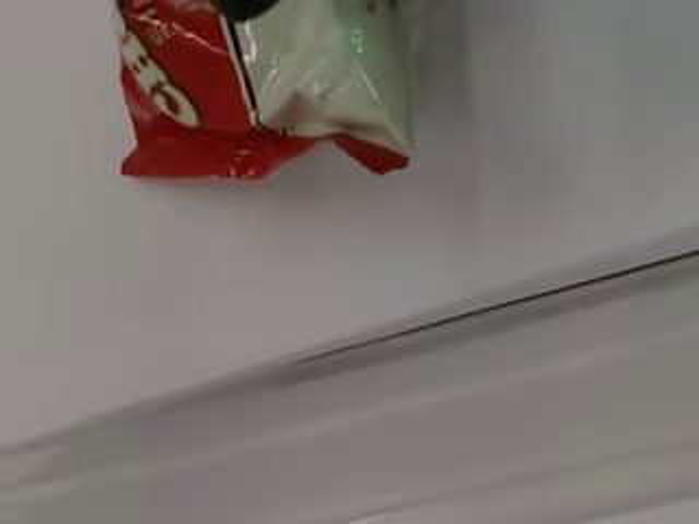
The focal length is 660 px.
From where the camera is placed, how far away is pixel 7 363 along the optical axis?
0.633 feet

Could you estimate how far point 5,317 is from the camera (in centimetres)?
19.1

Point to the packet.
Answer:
(252, 99)
